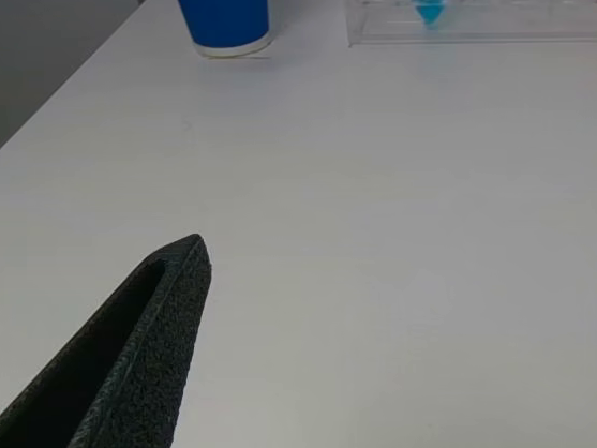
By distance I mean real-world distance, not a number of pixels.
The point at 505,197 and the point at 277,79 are 21cm apart.
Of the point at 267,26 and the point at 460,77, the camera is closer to the point at 460,77.
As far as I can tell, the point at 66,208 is 41cm from the camera.
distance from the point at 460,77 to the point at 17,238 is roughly 29cm
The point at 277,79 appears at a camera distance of 50cm.
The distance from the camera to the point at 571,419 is 24cm.
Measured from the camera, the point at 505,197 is 36cm away.
